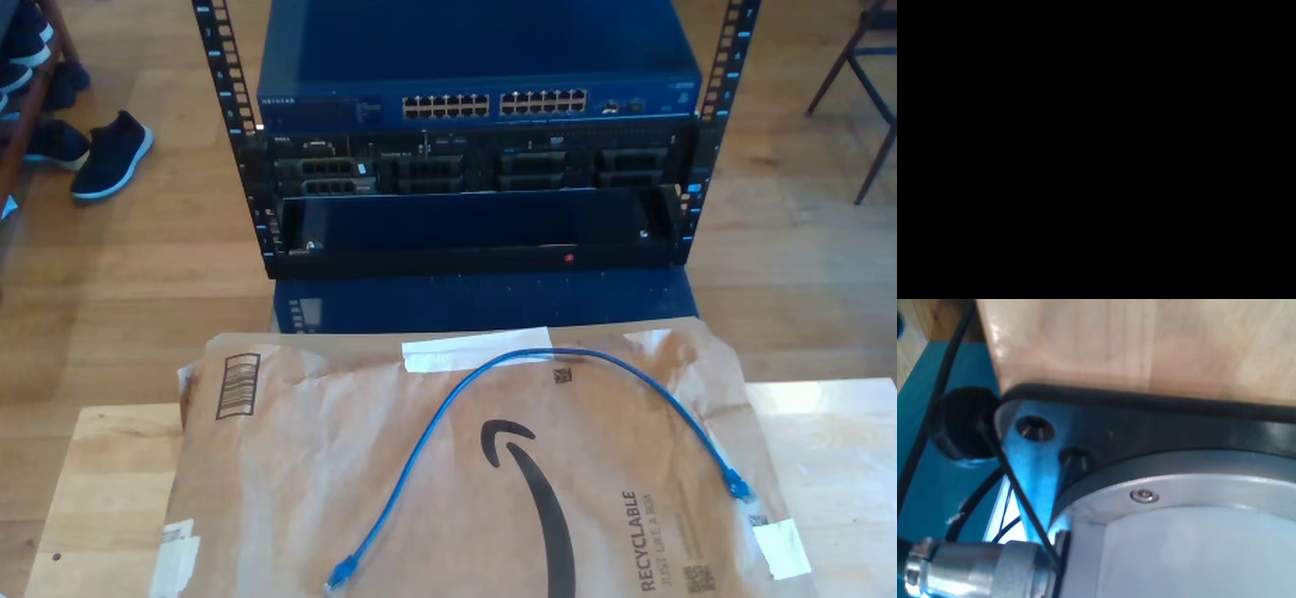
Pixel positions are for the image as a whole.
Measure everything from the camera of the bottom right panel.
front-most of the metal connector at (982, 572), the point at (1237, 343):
The point at (1237, 343)
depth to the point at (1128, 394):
11 cm
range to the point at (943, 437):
12 cm
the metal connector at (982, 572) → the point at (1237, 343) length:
10 cm
